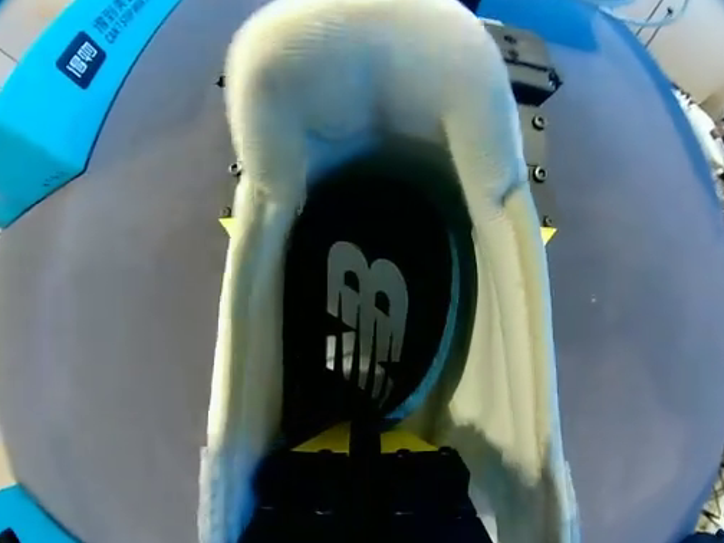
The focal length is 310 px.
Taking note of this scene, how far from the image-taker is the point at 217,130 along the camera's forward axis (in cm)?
17.1

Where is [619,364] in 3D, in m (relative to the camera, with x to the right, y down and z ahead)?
(0.151, 0.049, 0.124)

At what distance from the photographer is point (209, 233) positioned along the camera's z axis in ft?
0.513

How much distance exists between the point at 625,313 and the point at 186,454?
0.904 ft

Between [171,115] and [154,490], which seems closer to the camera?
[154,490]

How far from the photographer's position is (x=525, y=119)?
8.6cm

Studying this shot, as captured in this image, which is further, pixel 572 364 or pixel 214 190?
pixel 214 190

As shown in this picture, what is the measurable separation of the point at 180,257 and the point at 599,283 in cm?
24.2

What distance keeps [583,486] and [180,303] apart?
26.5 centimetres

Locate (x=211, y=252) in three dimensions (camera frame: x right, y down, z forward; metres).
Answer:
(-0.083, -0.012, 0.154)

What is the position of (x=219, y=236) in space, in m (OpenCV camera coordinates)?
(-0.079, -0.021, 0.155)

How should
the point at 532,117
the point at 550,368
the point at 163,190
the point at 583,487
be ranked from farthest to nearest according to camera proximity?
the point at 163,190, the point at 583,487, the point at 532,117, the point at 550,368

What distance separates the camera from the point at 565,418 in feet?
0.401

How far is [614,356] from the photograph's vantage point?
12.5 cm

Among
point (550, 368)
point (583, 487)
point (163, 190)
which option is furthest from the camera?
point (163, 190)

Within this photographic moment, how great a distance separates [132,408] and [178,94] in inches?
9.44

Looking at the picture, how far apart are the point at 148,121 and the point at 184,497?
28.2cm

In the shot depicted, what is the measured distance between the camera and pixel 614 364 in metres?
0.124

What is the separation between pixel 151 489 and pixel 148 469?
1.7 centimetres

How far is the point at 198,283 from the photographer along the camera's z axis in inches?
5.95

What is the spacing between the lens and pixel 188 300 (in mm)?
150

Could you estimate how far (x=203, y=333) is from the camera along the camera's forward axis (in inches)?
5.74
